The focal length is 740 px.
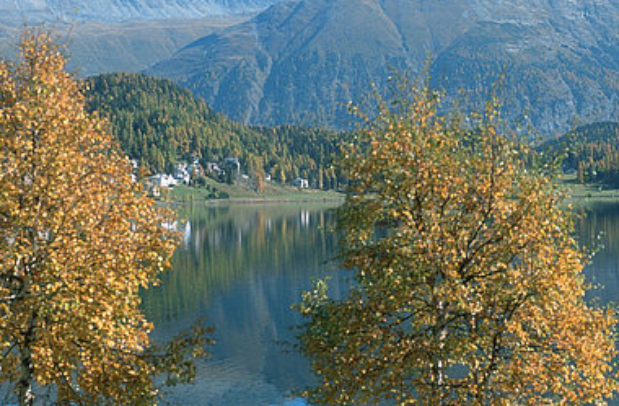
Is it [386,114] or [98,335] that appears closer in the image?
[98,335]

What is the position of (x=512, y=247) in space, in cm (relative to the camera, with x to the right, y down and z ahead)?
(707, 154, 2607)

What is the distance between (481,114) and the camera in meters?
28.6

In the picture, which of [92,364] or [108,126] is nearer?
[92,364]

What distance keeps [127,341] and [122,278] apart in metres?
2.40

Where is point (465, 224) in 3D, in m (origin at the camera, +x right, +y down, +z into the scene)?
(5.57, 0.76, 26.76)

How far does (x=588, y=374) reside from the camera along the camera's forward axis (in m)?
24.8

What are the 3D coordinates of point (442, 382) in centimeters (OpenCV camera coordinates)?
(485, 656, 2723)

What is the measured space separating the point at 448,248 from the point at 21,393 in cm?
1651

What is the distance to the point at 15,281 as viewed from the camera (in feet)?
85.6

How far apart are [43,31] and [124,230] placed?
823cm

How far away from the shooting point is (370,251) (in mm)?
27857

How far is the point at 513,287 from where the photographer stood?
1013 inches

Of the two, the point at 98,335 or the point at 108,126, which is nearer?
the point at 98,335

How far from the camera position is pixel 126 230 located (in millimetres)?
25725

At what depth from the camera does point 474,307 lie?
81.3ft

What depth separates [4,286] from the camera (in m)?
25.6

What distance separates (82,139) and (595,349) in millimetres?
18943

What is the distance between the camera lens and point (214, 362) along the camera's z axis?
222ft

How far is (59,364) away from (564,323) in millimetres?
16998

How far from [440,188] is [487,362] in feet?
20.8
